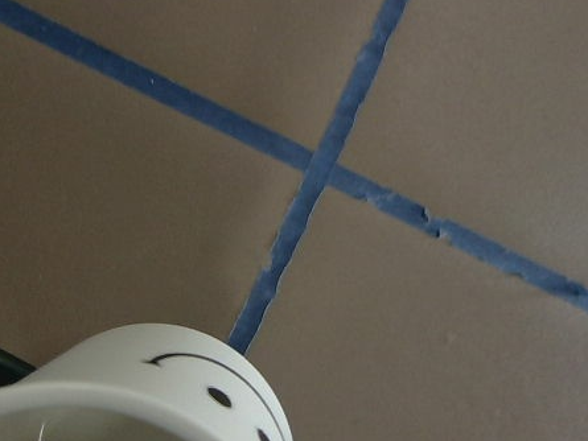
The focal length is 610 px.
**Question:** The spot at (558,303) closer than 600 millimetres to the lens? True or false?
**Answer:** True.

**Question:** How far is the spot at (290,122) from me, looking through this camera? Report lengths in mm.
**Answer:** Approx. 245 millimetres.

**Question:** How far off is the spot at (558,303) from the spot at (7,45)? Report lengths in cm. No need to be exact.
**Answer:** Approx. 25 centimetres.

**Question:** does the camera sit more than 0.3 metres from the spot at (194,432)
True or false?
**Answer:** False.

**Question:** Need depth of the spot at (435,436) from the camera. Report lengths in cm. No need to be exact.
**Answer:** Approx. 26 centimetres.

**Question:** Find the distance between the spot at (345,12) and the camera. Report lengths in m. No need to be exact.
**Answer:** Approx. 0.25 metres.

